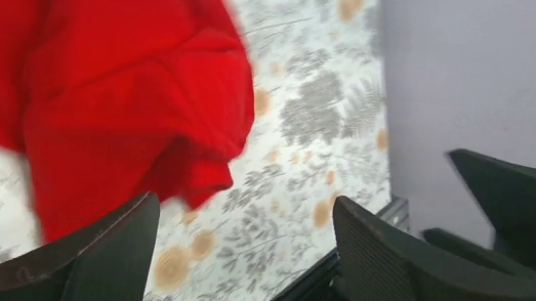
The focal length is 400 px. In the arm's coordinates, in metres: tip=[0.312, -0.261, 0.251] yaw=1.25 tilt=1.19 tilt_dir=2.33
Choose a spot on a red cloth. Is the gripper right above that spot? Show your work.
Red cloth: pixel (82, 29)
Where the gripper would land: (33, 195)
Offset right in the picture ≈ 0.001 m
Offset up in the picture ≈ 0.102 m
Picture right, in the arm's axes = (cos(yaw), sin(yaw)) = (cos(1.25), sin(1.25)) = (0.315, 0.949)
Picture up, in the arm's axes = (-sin(yaw), cos(yaw)) = (-0.949, 0.315)
Move = offset right · picture right + offset up · picture up = 0.001 · (0.315, 0.949) + 0.102 · (-0.949, 0.315) = (-0.096, 0.033) m
New position = tip + move = (0.312, -0.261) + (-0.096, 0.033) = (0.216, -0.228) m
Distance to move = √((-0.096)² + 0.033²) = 0.102 m
Lined up (within 0.02 m)? 0.102 ≥ 0.02, so no
